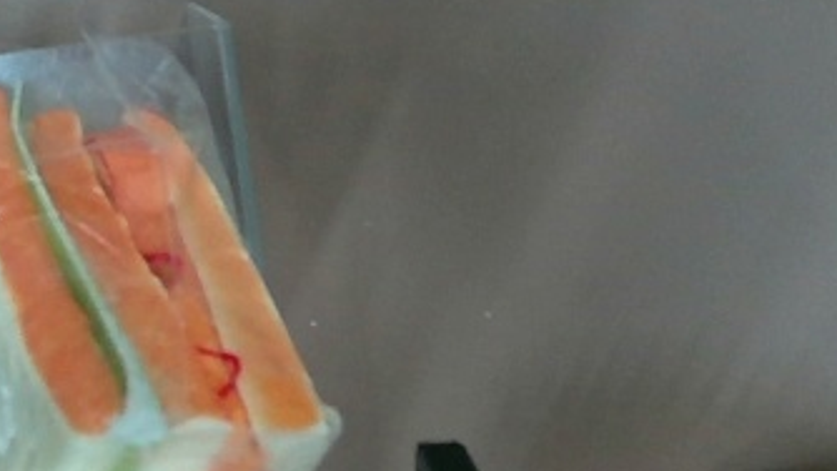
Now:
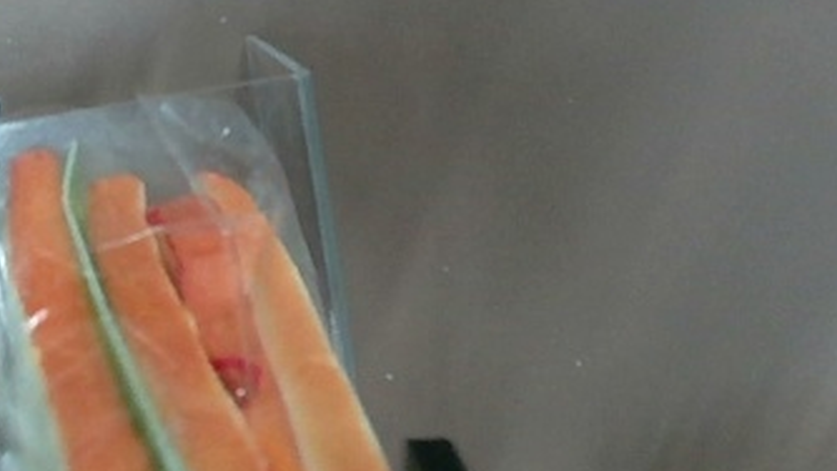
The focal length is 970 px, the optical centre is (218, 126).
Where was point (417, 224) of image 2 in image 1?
[341, 181]
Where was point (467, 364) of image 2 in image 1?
[385, 313]
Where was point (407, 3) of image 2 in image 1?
out of view
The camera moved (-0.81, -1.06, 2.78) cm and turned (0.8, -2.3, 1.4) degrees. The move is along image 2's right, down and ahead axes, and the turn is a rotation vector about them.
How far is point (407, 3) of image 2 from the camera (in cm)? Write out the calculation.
Match in image 1: out of view, so can't triangulate
Estimated depth ~ 35.9 cm
